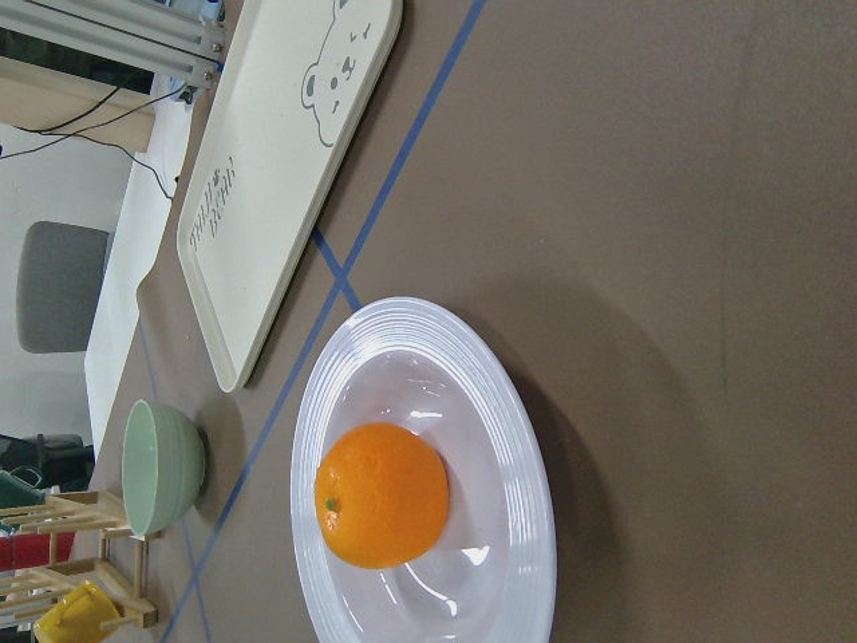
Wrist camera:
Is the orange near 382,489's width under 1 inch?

No.

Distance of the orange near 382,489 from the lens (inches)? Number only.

11.8

